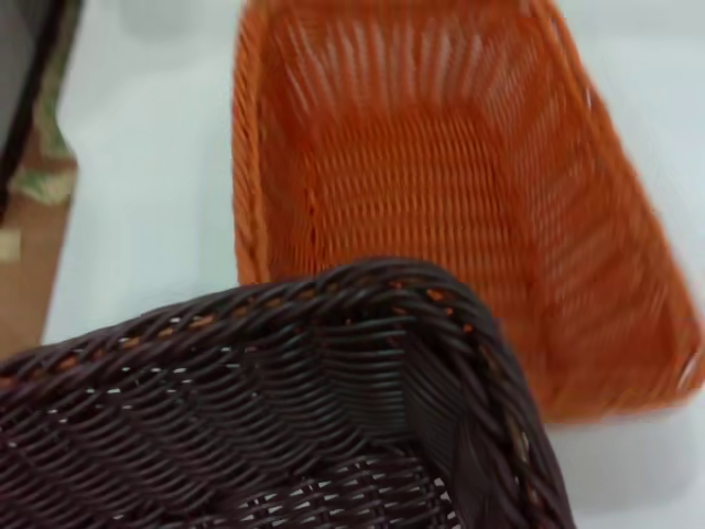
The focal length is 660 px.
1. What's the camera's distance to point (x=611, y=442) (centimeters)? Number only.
38.4
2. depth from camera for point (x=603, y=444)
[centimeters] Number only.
38.3
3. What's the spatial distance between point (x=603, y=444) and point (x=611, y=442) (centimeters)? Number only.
0.5
